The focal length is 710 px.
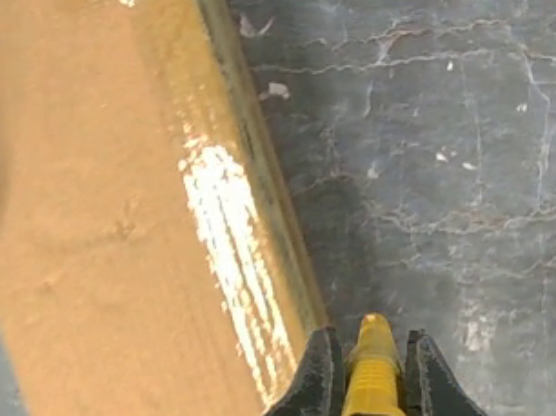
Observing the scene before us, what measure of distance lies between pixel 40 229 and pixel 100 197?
0.071 ft

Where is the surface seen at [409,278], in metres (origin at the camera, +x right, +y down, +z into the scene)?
(0.049, 0.026, 0.259)

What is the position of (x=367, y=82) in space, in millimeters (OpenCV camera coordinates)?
(33, -46, 262)

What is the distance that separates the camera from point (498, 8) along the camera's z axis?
25.3 centimetres

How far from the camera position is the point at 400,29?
260 millimetres

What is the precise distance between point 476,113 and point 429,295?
6.9 cm

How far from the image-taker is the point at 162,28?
220 mm

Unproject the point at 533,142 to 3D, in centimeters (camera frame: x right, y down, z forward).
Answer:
(9.3, -2.4, 25.1)

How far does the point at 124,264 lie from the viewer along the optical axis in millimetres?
223

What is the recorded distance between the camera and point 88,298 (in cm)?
22.6

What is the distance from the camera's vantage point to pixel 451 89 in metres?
0.256

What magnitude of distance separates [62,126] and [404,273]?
12.4 cm

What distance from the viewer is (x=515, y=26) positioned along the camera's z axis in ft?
0.828

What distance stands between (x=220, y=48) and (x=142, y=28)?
0.023 metres

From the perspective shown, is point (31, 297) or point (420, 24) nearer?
point (31, 297)

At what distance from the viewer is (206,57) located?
0.217 metres

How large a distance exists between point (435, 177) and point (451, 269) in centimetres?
3.5

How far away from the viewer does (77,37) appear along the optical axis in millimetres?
224

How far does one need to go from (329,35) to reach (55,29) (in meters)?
0.093

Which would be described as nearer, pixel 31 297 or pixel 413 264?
pixel 31 297

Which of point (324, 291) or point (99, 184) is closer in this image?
point (99, 184)
